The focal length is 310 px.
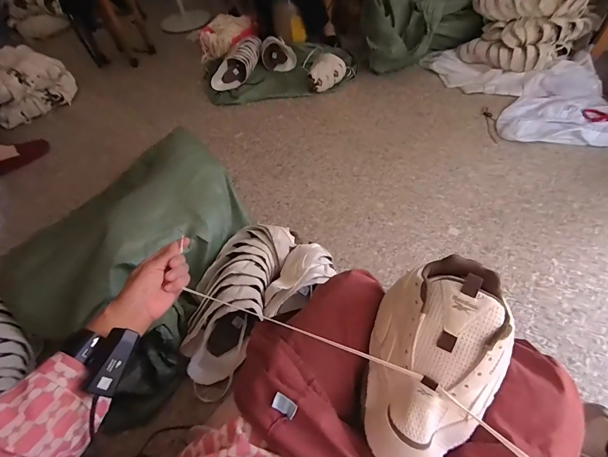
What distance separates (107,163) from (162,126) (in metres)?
0.341

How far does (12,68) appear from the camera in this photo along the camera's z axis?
129.3 centimetres

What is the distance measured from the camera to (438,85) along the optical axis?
1499 millimetres

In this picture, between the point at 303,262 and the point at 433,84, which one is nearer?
the point at 303,262

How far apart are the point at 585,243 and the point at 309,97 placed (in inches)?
48.50

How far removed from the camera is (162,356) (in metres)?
0.760

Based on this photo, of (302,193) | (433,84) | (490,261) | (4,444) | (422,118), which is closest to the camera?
(4,444)

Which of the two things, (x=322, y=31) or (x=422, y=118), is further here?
(x=322, y=31)

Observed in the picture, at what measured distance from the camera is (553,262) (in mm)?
915

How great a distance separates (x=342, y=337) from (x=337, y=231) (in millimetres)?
664

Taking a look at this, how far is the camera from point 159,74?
1.747m

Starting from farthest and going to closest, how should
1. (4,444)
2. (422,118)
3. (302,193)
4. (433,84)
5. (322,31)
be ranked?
(322,31), (433,84), (422,118), (302,193), (4,444)

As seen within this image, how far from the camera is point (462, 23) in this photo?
1617 millimetres

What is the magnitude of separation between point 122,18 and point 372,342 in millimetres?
2204

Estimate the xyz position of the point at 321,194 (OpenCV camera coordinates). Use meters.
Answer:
(0.063, -0.126, 1.144)

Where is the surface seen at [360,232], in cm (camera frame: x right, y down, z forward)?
(18.8, 1.2, 103.2)

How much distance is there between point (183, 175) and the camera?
92.2cm

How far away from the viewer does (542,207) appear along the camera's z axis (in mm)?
1039

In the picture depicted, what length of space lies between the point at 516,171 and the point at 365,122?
2.034ft

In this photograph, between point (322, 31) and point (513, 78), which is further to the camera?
point (322, 31)

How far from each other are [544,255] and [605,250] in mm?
182

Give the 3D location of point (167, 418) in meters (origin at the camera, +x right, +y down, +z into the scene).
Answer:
(-0.327, 0.454, 0.740)

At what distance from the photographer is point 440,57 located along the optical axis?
5.266 feet
